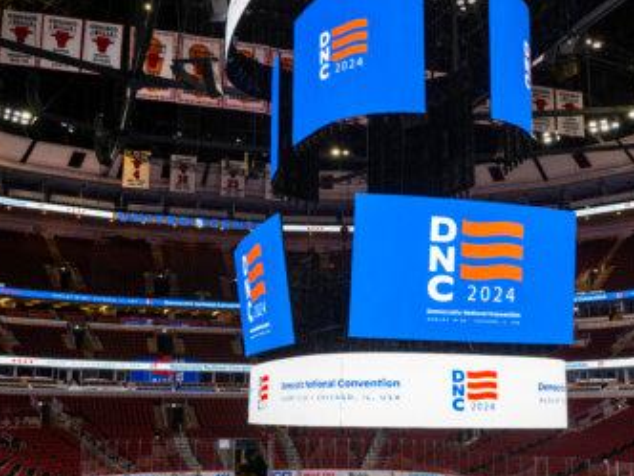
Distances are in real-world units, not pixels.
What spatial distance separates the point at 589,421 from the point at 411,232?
92.1 feet

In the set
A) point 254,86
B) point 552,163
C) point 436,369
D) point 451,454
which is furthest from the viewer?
point 552,163

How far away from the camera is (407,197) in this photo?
38.4ft

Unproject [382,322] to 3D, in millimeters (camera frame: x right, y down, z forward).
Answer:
(928, 1176, 11559)

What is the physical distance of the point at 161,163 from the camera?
4427cm

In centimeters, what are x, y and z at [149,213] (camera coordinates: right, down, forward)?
(-940, -141, 4715)

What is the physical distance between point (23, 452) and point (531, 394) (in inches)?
1032

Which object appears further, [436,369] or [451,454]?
[451,454]

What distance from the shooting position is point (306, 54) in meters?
13.6

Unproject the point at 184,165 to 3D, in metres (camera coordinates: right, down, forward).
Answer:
(-5.01, -2.76, 31.55)

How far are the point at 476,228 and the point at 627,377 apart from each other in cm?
3037

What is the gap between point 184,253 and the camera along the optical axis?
50088mm

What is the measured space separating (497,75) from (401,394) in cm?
516

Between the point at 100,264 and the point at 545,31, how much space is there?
3558cm

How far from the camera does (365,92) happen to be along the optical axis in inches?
486

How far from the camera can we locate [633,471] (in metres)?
25.2

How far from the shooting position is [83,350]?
43.1 m

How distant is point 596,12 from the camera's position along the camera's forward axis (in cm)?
1562

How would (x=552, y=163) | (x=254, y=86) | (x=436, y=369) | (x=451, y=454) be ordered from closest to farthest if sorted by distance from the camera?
1. (x=436, y=369)
2. (x=254, y=86)
3. (x=451, y=454)
4. (x=552, y=163)

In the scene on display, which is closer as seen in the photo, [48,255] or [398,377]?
[398,377]

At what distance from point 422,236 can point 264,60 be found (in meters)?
8.14

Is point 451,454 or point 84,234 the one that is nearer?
point 451,454

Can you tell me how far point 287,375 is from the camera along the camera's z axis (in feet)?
40.1
